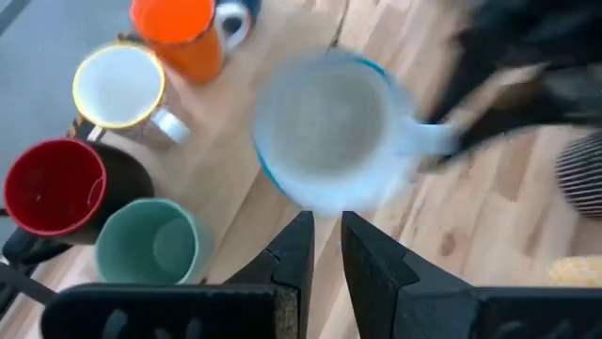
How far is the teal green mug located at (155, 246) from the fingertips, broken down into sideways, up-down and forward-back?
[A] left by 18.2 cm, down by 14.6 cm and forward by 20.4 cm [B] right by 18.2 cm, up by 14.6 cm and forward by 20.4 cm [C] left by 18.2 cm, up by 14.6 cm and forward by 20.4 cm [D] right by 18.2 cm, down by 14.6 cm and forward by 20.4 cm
[A] left by 18.2 cm, down by 14.6 cm and forward by 20.4 cm

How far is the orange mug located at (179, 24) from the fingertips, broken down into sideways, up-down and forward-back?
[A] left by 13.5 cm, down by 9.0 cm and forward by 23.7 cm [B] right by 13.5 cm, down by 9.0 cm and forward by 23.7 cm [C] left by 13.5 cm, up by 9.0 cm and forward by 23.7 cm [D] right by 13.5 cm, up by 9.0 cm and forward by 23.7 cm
[C] left by 13.5 cm, up by 9.0 cm and forward by 23.7 cm

